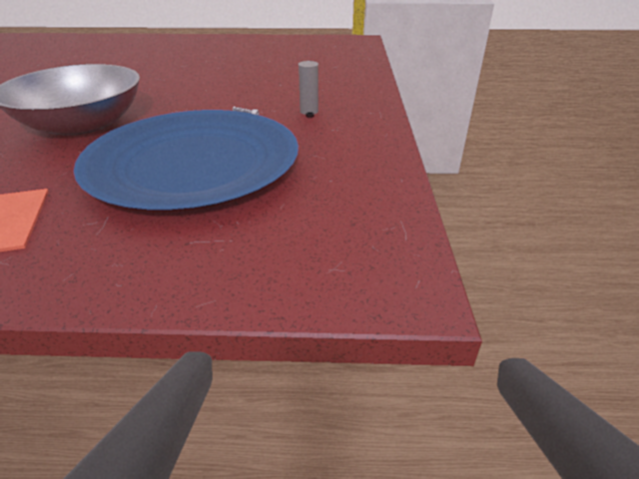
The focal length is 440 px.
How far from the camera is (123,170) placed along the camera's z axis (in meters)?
0.448

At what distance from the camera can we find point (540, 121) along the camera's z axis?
259.0 cm

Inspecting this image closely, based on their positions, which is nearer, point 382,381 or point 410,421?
point 410,421

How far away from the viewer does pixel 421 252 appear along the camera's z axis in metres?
0.350

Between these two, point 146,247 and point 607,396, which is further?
point 607,396

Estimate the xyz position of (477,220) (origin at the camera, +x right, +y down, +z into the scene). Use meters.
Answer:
(0.643, -0.079, 1.786)

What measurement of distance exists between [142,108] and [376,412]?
891 millimetres

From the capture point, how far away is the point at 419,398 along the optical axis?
1144 mm

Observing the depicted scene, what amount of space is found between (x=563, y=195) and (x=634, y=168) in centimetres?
51.4

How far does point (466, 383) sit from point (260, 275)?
1022mm

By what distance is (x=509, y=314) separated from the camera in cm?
137.5

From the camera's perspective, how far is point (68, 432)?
1072 mm

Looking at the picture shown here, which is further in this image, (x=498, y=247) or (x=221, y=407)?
(x=498, y=247)

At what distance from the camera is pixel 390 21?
1697mm

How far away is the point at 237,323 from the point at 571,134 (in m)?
2.677

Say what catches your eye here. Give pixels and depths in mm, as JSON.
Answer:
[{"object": "cylinder", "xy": [309, 87], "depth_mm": 558}, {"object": "plate", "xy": [186, 159], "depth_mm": 471}, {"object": "bowl", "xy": [68, 93], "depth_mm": 586}]

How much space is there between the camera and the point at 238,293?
314 mm

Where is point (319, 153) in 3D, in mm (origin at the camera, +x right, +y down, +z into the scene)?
(-1, -96, 490)
